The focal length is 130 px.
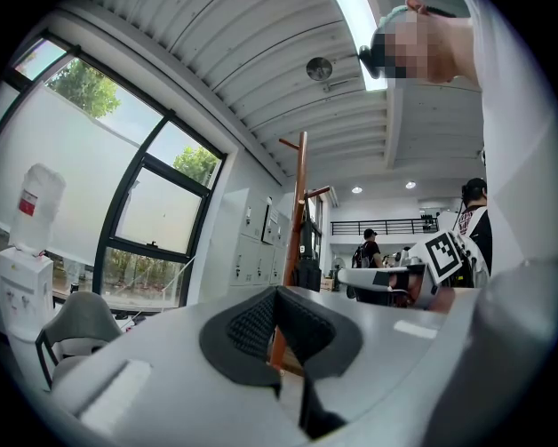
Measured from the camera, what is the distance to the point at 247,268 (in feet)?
3.960

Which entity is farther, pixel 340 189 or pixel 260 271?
pixel 340 189

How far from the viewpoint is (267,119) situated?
1522mm

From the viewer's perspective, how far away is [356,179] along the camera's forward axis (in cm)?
208.2

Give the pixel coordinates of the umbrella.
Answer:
[307,256]

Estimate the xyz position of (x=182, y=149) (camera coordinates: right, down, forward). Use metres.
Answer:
(-1.171, -0.897, 1.300)

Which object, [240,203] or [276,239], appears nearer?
[240,203]

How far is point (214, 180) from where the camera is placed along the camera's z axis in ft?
5.393

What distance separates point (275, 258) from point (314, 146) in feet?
5.808

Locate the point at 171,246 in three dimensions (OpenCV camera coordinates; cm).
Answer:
(-117.9, 25.5, 122.6)

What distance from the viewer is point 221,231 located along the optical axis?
1.259m

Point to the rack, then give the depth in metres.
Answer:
(300, 195), 0.398 metres

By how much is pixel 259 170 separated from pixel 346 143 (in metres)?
1.451

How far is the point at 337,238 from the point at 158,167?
7.306m

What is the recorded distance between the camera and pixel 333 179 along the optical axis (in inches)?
87.24

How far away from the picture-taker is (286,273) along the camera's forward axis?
344mm

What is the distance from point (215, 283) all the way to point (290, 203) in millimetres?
2468

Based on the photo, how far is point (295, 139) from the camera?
1813mm

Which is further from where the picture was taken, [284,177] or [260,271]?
[284,177]
